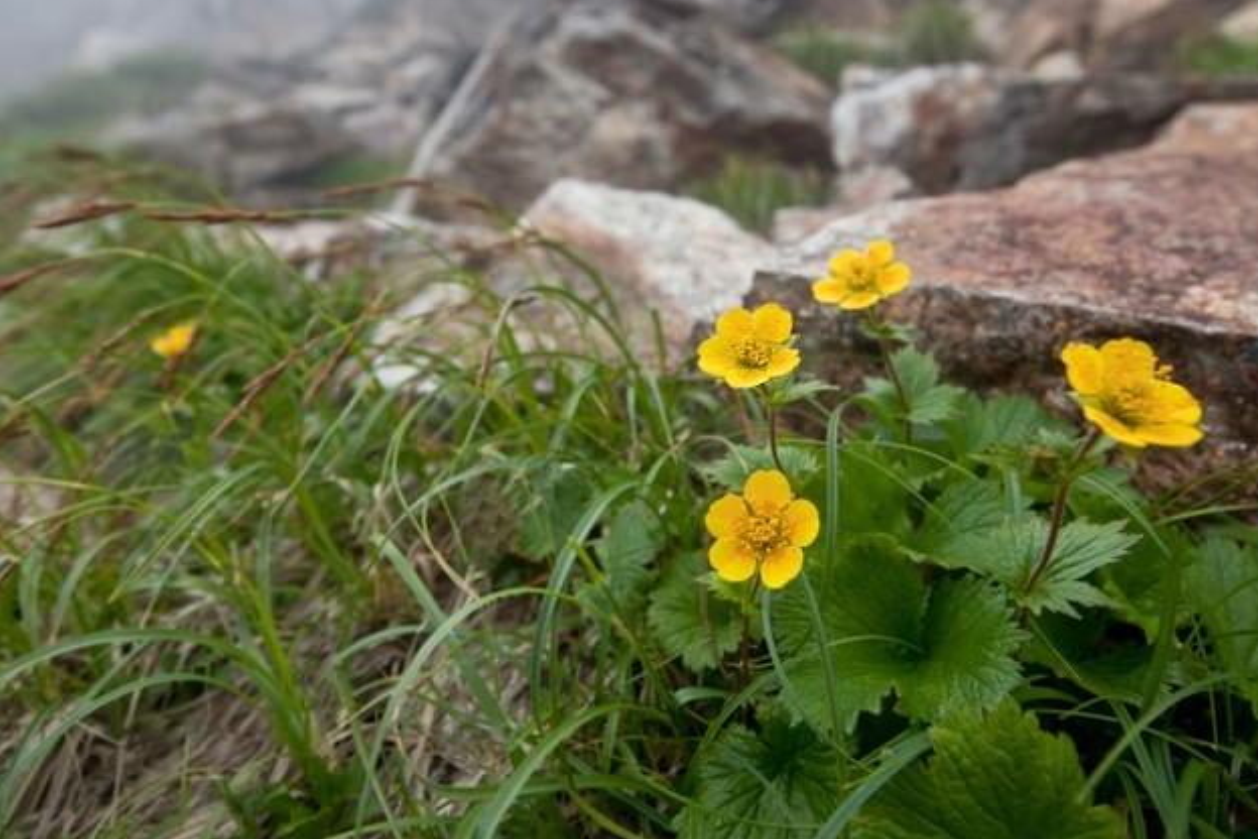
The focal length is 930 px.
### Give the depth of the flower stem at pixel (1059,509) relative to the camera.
~5.8 inches

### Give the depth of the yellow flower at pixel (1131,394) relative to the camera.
~5.7 inches

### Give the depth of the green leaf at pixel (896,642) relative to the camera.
~6.9 inches

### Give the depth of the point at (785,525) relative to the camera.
~6.2 inches

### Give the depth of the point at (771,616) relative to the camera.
~7.0 inches

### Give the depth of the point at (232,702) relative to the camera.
~9.4 inches

